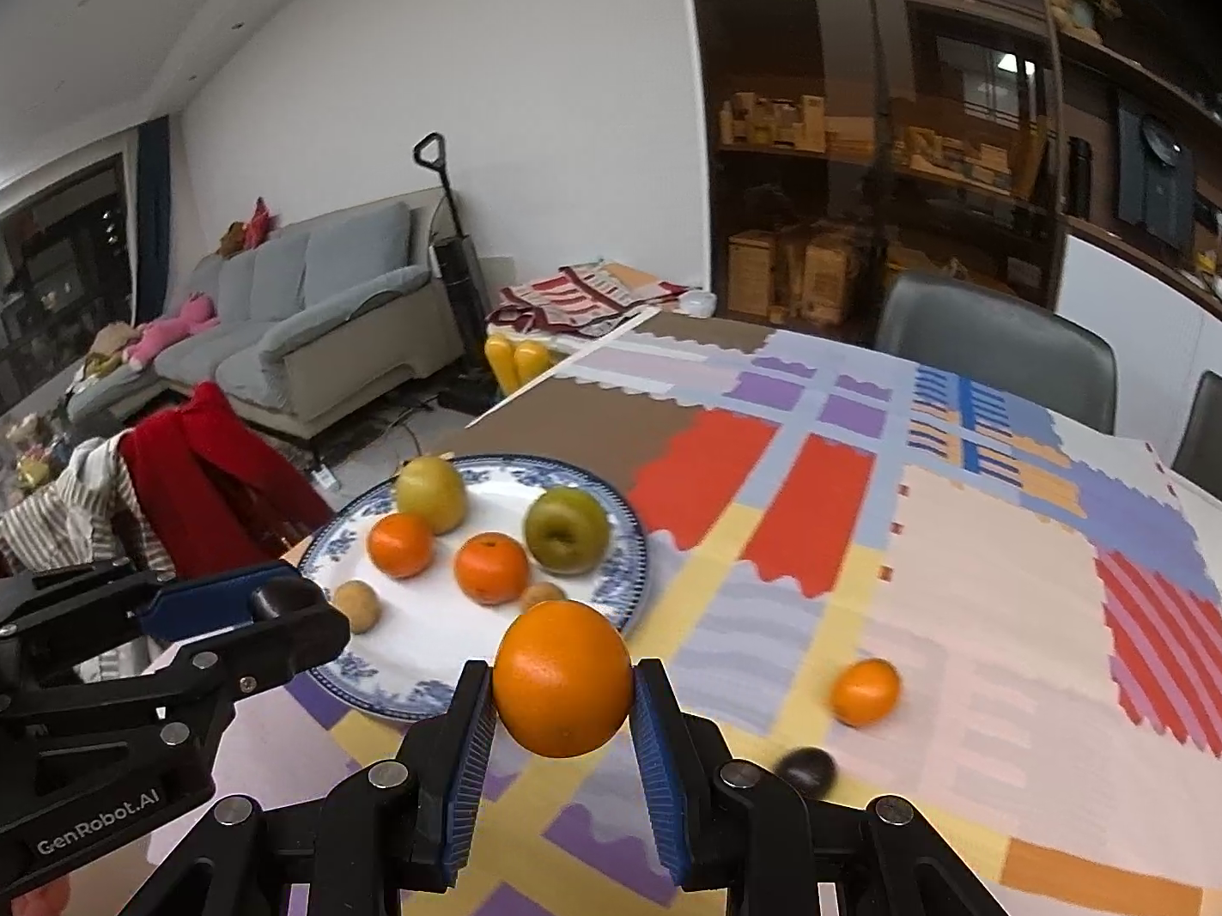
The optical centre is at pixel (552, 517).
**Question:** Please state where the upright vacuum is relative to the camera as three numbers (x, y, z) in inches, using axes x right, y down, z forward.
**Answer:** (-14.9, -40.9, 65.4)

